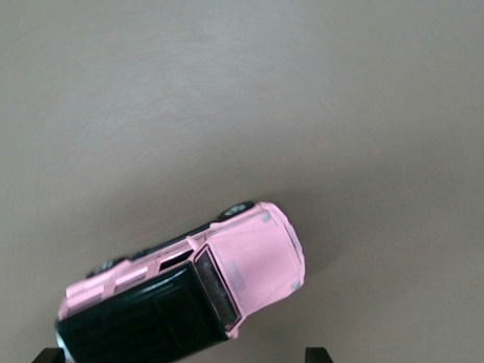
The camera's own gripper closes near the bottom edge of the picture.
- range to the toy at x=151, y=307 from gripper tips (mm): 28
